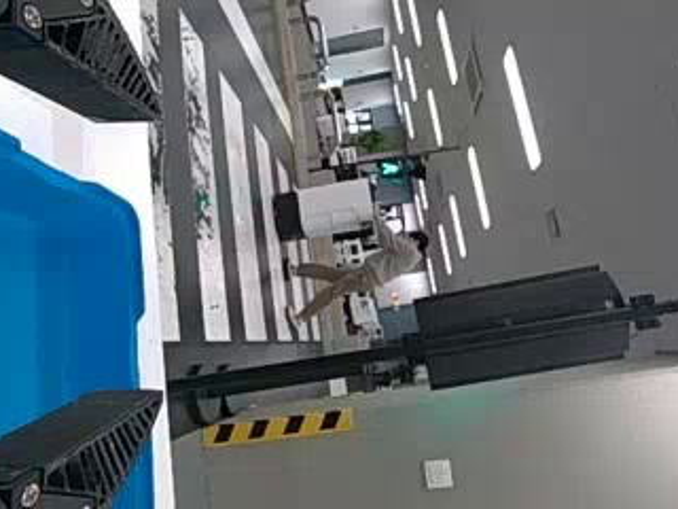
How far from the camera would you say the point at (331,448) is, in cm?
It's 229.9cm away.

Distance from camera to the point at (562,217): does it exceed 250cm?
yes

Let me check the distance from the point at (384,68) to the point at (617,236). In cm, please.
554.4cm or so.

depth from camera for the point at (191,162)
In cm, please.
288.0cm from the camera.

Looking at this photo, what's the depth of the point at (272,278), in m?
Its depth is about 4.392m.

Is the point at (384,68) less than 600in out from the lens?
yes

